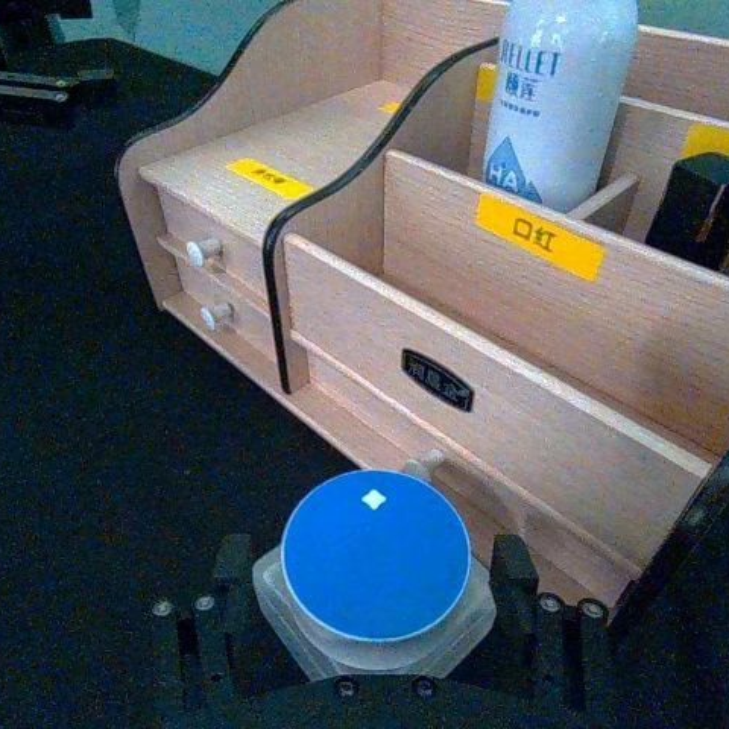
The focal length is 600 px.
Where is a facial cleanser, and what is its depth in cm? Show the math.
Position in the image: (559, 99)
Edges: (495, 78), (615, 110)
Size in pixels = √((615 − 495)² + (110 − 78)²) = 124 px
Actual size ≈ 4.3 cm
Distance from the camera = focal length × actual size ÷ size in pixels = 600 × 4.3 ÷ 124 = 20.8 cm
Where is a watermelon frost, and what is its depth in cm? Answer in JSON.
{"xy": [377, 567], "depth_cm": 16.4}
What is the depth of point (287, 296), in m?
0.24
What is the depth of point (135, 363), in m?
0.31
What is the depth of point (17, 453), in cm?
27.2
